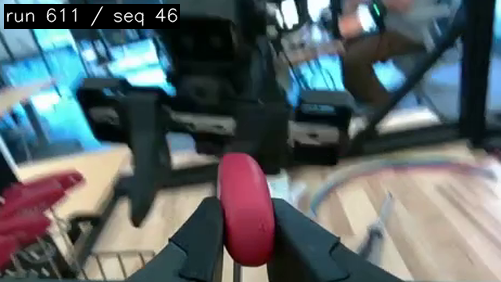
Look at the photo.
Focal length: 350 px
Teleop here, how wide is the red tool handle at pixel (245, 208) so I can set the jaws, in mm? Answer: around 13 mm
